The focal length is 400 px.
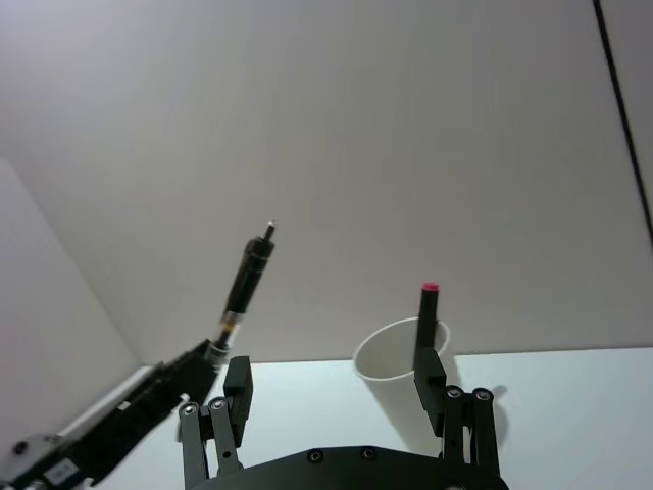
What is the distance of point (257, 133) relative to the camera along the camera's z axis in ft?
1.553

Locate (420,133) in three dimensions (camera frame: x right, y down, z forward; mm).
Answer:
(91, -106, 379)

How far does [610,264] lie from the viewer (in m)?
0.354

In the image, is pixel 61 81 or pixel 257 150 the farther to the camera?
pixel 61 81

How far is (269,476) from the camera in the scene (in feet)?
0.355

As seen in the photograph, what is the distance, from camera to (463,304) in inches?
17.71

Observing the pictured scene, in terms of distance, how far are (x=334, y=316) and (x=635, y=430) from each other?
1.126 feet

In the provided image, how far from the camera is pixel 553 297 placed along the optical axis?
39.4 centimetres

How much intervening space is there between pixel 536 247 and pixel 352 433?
27.6 centimetres

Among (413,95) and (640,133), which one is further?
(413,95)

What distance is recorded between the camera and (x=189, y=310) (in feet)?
2.418

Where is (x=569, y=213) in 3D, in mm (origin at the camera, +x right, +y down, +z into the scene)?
(215, -28, 350)

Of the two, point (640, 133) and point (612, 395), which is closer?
point (640, 133)

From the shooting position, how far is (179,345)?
827mm

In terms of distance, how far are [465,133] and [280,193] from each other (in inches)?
9.24

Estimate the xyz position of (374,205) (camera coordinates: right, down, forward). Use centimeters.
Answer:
(5.6, -4.4, 44.4)

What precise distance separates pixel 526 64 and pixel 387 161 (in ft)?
0.485

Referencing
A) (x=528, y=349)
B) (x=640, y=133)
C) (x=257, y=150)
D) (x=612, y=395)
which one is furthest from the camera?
(x=257, y=150)

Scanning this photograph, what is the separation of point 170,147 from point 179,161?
0.022m

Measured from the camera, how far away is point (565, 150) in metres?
0.328

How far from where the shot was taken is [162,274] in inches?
28.29

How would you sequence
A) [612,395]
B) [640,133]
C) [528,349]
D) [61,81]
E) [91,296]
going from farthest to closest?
[91,296] → [61,81] → [528,349] → [612,395] → [640,133]

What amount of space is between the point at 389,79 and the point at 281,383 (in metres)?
0.445
